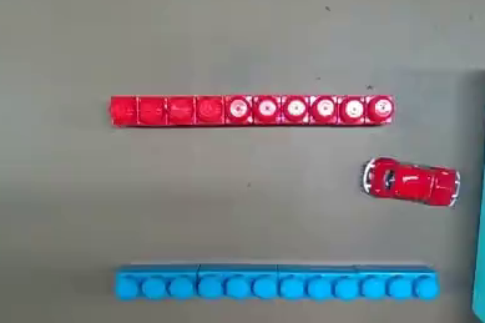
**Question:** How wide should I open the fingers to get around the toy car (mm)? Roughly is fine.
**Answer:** 42 mm.

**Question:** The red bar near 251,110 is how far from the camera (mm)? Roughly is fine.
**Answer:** 528 mm.

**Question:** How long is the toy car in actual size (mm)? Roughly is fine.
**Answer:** 111 mm.

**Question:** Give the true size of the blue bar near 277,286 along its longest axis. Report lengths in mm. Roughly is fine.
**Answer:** 376 mm.

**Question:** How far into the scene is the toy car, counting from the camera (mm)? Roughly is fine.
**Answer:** 563 mm.

